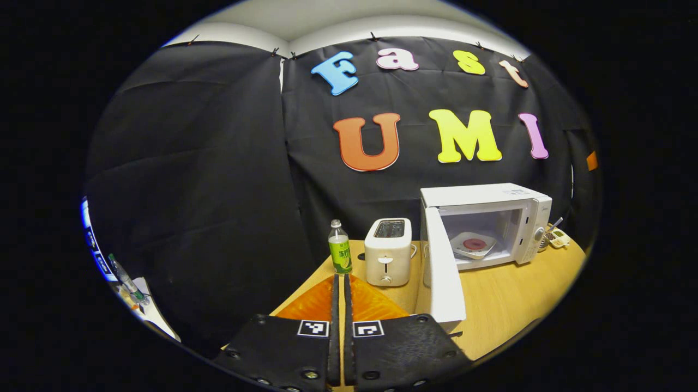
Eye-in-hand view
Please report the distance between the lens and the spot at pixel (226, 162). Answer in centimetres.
Around 54 cm

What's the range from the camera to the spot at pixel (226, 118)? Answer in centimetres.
Around 50 cm

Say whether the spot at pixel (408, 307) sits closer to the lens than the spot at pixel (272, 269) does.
Yes

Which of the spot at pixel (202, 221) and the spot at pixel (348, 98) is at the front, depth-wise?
The spot at pixel (202, 221)

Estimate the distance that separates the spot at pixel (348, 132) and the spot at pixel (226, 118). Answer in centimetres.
Around 55 cm

